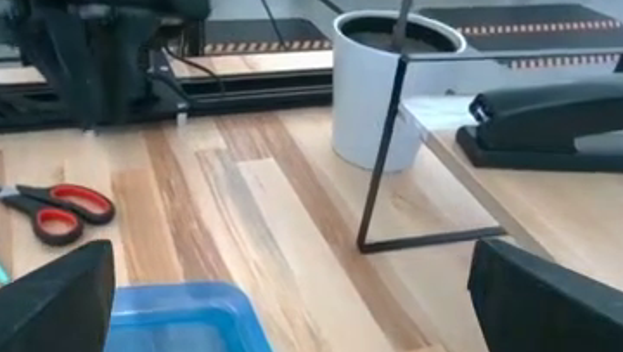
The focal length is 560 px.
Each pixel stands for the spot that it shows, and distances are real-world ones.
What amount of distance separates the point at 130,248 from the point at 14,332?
42.4 centimetres

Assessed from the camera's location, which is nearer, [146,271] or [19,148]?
[146,271]

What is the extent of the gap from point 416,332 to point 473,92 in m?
0.19

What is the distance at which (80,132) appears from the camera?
2.017 feet

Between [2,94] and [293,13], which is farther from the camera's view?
[293,13]

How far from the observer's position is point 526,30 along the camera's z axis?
12.903ft

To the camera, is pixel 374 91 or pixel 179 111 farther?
pixel 179 111

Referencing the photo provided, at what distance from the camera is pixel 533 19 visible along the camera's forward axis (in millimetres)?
4155

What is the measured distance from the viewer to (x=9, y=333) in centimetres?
6.3

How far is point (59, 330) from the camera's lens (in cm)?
7.7

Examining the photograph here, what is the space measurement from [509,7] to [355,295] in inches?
173.73

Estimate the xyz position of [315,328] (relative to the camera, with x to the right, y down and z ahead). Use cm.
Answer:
(0.2, 11.5, 42.8)

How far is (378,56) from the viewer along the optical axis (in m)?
0.54

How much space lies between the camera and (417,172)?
64.3cm

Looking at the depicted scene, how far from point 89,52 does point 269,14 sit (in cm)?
343.4

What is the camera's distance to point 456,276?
1.651 ft

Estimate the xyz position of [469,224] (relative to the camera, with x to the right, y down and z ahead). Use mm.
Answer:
(152, 47, 572)
